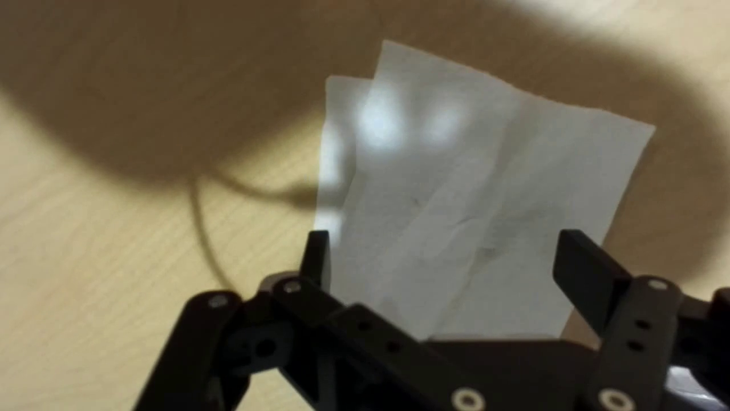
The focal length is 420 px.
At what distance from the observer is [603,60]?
0.176 m

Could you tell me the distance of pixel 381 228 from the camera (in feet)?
0.711

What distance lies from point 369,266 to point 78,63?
19.2 centimetres

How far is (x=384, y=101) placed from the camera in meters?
0.198

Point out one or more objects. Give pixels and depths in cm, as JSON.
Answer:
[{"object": "creased white paper napkin", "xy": [445, 177], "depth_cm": 20.3}]

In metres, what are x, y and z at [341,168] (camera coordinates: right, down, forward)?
(-0.013, -0.019, 0.213)

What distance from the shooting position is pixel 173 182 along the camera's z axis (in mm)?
236

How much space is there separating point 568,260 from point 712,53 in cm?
10.5

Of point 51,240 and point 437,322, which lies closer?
point 437,322

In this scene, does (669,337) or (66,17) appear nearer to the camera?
(669,337)

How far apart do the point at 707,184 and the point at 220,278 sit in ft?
0.820

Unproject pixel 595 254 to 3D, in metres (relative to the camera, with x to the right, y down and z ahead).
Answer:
(0.074, 0.016, 0.135)

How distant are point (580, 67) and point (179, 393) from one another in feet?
0.610

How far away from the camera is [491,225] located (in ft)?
0.673

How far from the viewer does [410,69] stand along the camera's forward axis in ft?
0.630

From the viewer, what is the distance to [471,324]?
0.222 meters

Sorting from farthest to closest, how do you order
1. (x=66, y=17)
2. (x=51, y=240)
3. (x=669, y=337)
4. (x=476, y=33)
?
(x=51, y=240)
(x=66, y=17)
(x=476, y=33)
(x=669, y=337)

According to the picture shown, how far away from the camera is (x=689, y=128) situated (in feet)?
0.580
